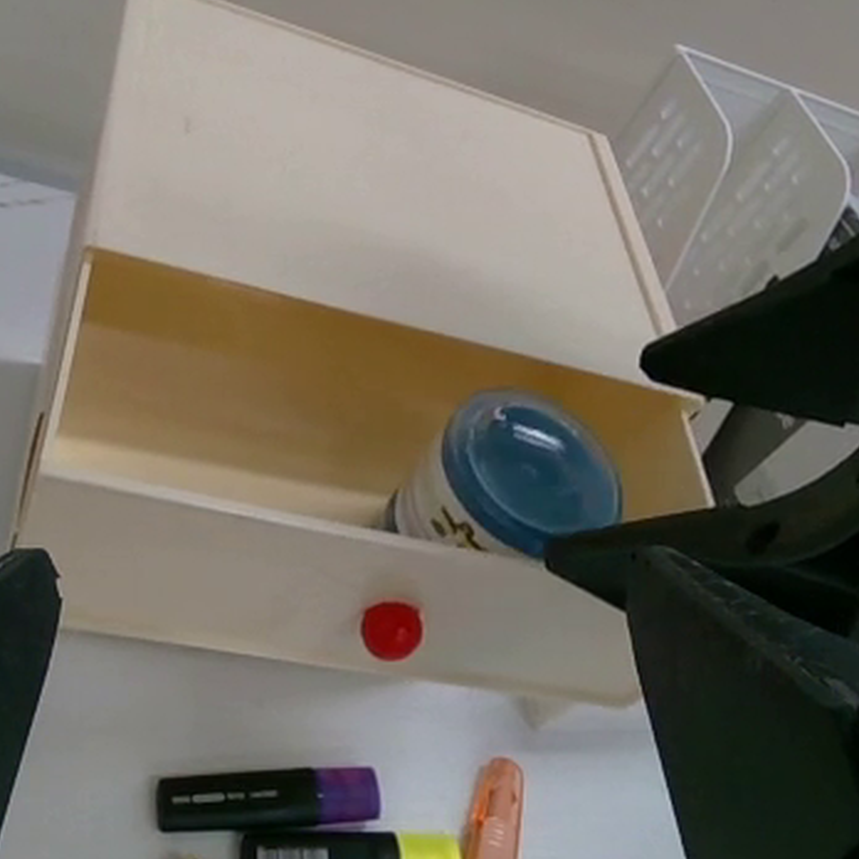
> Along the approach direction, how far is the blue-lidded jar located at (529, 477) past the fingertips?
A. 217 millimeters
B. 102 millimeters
B. 102 millimeters
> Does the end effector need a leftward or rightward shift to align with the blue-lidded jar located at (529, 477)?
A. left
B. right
B. right
